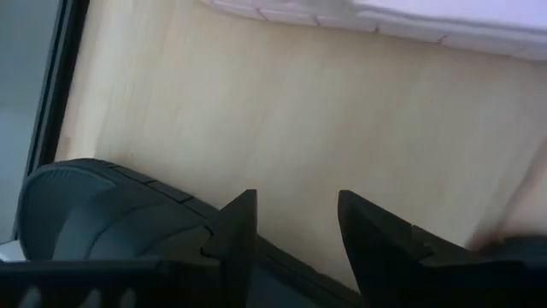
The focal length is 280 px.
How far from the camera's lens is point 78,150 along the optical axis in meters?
0.356

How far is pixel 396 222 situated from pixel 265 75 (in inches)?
9.15

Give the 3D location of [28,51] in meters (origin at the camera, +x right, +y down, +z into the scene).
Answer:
(-0.312, -0.132, 0.345)

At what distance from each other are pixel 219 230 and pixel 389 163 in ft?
0.734

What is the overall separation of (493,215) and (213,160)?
27.3 centimetres

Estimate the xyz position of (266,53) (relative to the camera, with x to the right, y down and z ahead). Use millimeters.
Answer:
(-10, -104, 279)

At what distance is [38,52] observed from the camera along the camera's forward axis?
1.116ft

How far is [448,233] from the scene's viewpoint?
25.2cm

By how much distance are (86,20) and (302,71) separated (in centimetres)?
27.6

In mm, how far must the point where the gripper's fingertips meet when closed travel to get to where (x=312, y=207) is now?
178

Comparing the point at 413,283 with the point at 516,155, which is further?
the point at 516,155

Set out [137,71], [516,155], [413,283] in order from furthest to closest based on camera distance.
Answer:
[137,71] > [516,155] > [413,283]

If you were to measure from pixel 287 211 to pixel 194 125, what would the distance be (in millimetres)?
140

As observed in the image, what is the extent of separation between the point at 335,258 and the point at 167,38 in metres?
0.299

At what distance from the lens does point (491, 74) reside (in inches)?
9.09

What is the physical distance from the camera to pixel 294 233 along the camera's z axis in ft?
0.953

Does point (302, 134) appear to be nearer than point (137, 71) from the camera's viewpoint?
Yes

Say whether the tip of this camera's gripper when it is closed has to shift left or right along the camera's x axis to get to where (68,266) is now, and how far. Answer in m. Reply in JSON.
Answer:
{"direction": "left", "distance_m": 0.037}

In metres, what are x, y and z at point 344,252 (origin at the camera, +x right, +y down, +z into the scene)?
(0.070, 0.097, 0.278)

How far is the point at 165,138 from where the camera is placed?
32.0 cm

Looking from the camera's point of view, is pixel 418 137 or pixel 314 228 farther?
pixel 314 228

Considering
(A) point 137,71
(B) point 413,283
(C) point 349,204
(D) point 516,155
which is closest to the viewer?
(B) point 413,283

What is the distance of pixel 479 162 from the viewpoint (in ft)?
0.786

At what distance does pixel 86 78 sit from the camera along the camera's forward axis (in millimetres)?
340

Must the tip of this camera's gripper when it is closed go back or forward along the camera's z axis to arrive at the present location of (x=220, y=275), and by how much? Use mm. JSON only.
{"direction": "back", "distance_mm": 52}

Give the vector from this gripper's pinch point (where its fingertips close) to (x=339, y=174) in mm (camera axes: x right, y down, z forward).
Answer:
(53, -2, 163)

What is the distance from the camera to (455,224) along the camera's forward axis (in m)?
0.249
